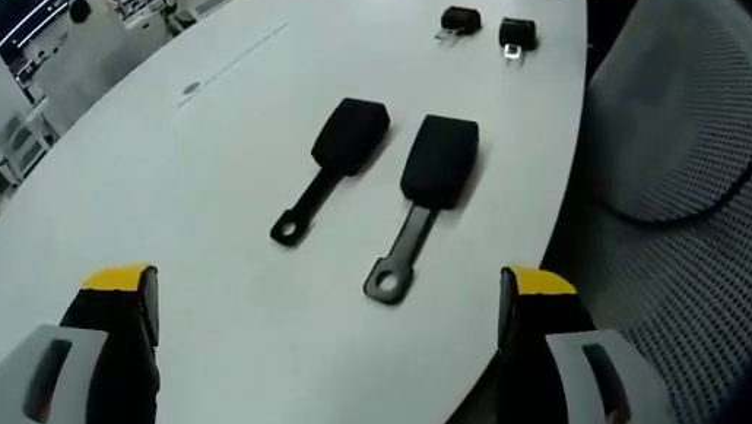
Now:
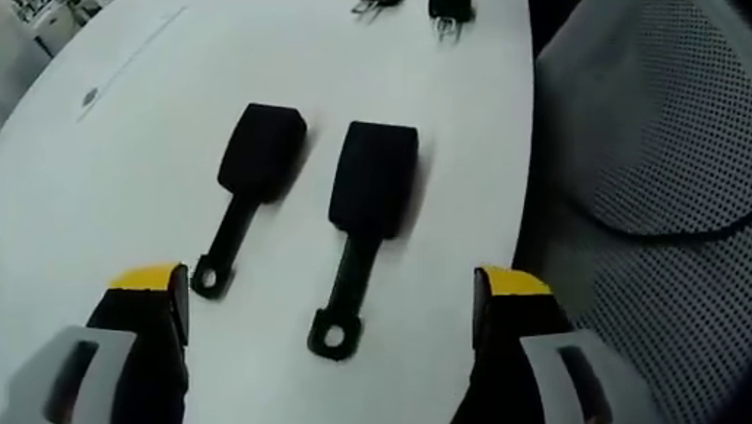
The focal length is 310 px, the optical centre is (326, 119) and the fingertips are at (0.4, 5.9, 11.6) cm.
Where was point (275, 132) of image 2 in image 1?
[363, 120]
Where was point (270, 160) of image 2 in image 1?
[357, 142]
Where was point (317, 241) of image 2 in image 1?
[388, 205]
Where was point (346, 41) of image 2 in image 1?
[428, 61]
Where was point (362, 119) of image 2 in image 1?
[435, 113]
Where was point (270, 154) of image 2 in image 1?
[357, 137]
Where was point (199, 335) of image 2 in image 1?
[270, 276]
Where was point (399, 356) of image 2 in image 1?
[443, 308]
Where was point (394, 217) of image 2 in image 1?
[454, 192]
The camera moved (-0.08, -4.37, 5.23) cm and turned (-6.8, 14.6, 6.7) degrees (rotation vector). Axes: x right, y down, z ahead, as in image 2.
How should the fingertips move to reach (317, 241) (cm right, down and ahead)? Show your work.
Match in image 1: (388, 205)
Lens distortion: small
With the camera's turn undone = (388, 205) rotated by (6.8, -14.6, -6.7) degrees = (315, 162)
Parallax in y = 162 - 241 = -79 px
Pixels from centre = 162 - 119 = 43 px
Depth = (focal length * move down - pixels from centre * move ahead) / parallax = (310 * (-4.37) - 43 * 5.23) / (-79) = (-1354.7 - 224.89) / (-79) = -1579.59 / (-79) = 20.0 cm
Right of the camera ~ -0.6 cm
Down from the camera ~ 8.4 cm
Offset = (right, down, depth) - fingertips = (-0.6, 8.4, 20.0) - (0.4, 5.9, 11.6) = (-1.0, 2.5, 8.4) cm
Would the fingertips close on that exact spot? no
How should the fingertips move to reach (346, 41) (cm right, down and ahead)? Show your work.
Match in image 1: (428, 61)
Lens distortion: too large to triangulate
Estimated depth ~ 32.5 cm
Right of the camera = (x - centre x) * depth / focal length = (346 - 326) * 32.5 / 310 = 2.1 cm
Down from the camera = (y - centre y) * depth / focal length = (41 - 119) * 32.5 / 310 = -8.2 cm
Offset = (right, down, depth) - fingertips = (2.1, -8.2, 32.5) - (0.4, 5.9, 11.6) = (1.7, -14.1, 20.9) cm
Would the fingertips close on that exact spot? no
